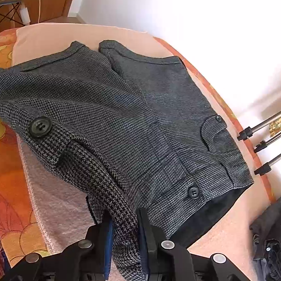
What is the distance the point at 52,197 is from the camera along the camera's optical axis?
0.157m

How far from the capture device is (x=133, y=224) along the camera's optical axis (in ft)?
0.325

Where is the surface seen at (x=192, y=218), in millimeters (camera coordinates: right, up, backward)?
(74, -103, -210)

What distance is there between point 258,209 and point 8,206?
1.611ft

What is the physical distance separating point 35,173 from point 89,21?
1527 millimetres

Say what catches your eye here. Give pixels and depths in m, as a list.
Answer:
- shorts (121,129): 0.228 m

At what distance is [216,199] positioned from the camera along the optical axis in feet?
0.796

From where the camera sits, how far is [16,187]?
144 millimetres

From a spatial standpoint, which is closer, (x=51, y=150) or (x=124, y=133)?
(x=51, y=150)

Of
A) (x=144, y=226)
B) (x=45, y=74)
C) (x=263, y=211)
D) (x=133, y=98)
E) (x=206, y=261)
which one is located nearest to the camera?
(x=206, y=261)

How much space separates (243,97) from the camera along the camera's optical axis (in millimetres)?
493

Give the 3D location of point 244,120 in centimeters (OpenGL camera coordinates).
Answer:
(35.5, 8.1, -50.8)

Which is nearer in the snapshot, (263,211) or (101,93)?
(101,93)

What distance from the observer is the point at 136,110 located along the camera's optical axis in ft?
0.842

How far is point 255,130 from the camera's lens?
1.300ft

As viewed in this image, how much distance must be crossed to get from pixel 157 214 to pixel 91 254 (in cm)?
13.8

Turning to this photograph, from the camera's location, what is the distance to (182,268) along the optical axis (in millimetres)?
54

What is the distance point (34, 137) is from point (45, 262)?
76mm
